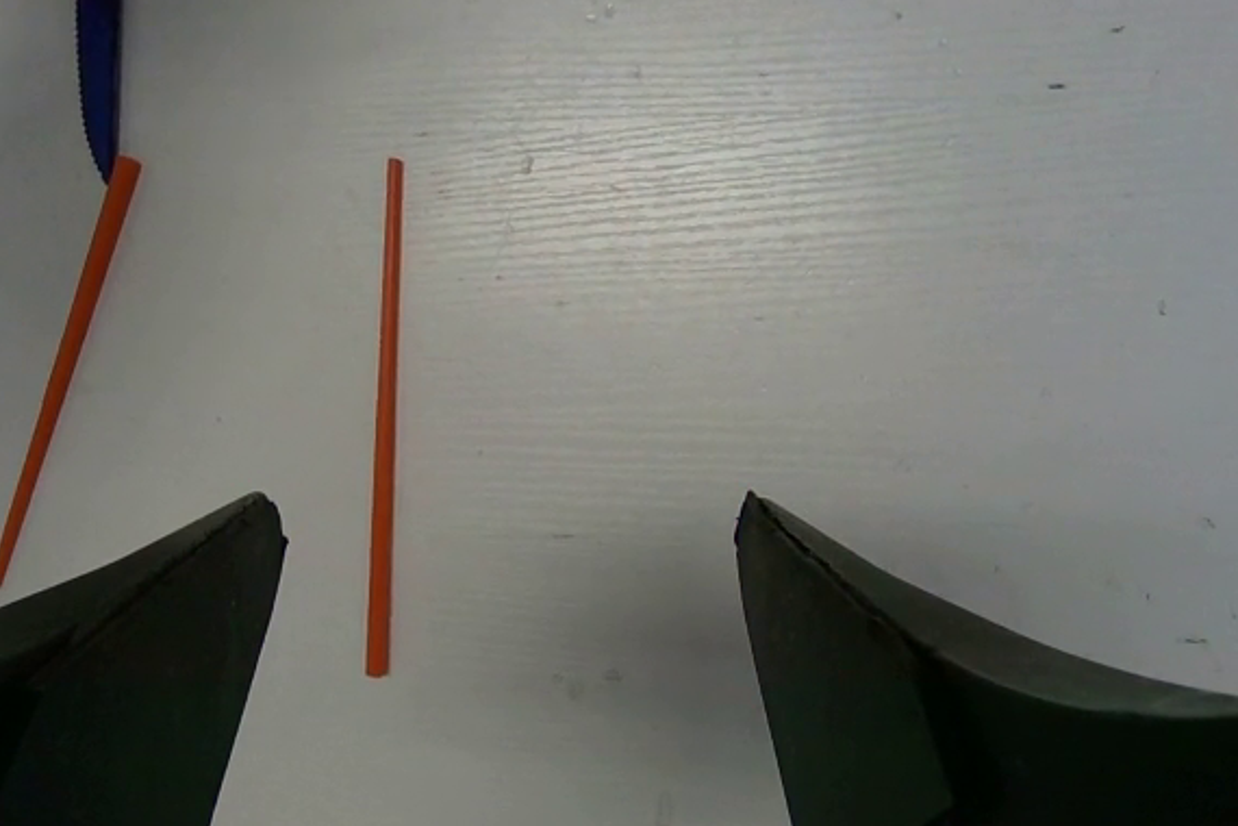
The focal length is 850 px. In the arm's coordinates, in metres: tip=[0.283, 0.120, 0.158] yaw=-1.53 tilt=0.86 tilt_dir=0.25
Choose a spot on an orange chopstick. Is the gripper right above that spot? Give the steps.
Orange chopstick: pixel (381, 409)
Going straight down, the gripper lands at: (626, 449)
Error right in the image: about -0.089 m
Error up in the image: about 0.012 m
Image right, in the arm's axes = (cos(yaw), sin(yaw)) = (cos(-1.53), sin(-1.53)) = (0.041, -0.999)
Image up, in the arm's axes = (-sin(yaw), cos(yaw)) = (0.999, 0.041)
Move = error right * image right + error up * image up = -0.089 * (0.041, -0.999) + 0.012 * (0.999, 0.041) = (0.008, 0.089) m
Target = tip + move = (0.283, 0.120) + (0.008, 0.089) = (0.291, 0.209) m
Length of the move = sqrt(0.008^2 + 0.089^2) = 0.089 m
Lined up (within 0.02 m)? 0.089 >= 0.02, so no
